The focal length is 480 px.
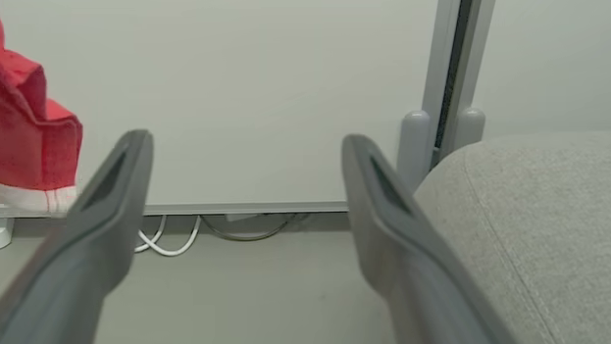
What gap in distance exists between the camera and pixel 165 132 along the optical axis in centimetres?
68.3

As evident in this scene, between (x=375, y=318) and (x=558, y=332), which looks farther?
(x=375, y=318)

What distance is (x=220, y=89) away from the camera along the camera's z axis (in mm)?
652

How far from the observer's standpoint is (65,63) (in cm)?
60.6

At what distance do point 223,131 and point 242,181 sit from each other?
94 millimetres

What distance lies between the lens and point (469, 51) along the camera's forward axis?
0.662 m

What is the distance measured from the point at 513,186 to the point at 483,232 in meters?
0.049

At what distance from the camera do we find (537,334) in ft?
0.945

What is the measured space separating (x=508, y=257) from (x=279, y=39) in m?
0.402

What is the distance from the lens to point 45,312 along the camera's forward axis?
0.065 m

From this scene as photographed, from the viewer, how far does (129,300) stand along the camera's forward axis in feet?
2.298

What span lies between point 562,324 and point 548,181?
0.128m

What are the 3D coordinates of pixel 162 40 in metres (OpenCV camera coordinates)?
(-0.189, -0.173, 0.603)

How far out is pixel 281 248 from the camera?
0.814 m

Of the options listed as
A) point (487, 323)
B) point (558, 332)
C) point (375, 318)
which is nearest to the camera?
point (487, 323)

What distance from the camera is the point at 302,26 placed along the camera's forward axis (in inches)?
24.21

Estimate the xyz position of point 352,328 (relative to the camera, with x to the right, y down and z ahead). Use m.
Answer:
(0.061, 0.214, 0.692)

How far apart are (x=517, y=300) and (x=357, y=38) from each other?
1.354ft

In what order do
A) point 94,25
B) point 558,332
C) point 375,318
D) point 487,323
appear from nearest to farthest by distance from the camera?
point 487,323
point 558,332
point 94,25
point 375,318

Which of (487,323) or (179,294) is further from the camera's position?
(179,294)

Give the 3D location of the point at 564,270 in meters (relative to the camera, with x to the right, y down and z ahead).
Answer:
(0.154, 0.058, 0.310)

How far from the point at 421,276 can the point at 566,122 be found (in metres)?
0.768
